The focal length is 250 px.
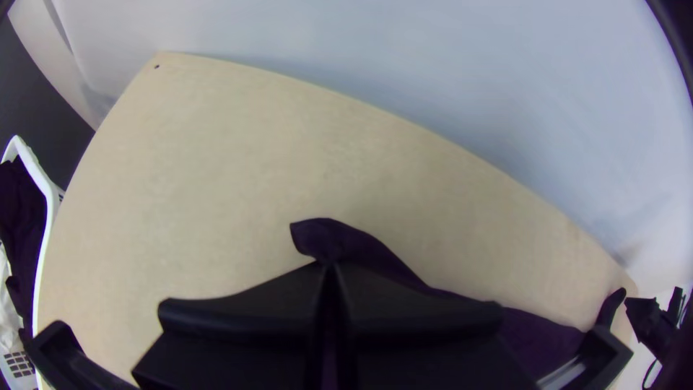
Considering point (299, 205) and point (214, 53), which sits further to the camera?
point (214, 53)

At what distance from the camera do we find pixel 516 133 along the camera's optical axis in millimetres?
196

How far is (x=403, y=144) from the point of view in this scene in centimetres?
20.7

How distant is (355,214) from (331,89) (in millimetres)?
129

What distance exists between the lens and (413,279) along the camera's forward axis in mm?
162

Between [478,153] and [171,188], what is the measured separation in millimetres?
304

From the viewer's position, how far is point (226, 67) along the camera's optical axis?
0.215 meters

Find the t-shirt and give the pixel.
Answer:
[328, 237]

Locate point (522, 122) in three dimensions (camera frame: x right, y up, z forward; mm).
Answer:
(189, 76, 181)

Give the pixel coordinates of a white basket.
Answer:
(45,183)

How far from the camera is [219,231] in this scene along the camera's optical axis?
0.167 meters

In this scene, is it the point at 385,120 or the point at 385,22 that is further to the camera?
the point at 385,120

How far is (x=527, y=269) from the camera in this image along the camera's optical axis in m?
0.183

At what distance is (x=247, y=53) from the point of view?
0.215 m

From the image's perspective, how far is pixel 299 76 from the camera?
22.9 centimetres

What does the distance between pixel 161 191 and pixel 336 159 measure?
14.7 cm

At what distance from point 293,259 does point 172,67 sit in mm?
248

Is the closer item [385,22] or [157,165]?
[385,22]

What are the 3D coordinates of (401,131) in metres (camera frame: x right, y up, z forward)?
(0.065, 0.061, 0.211)
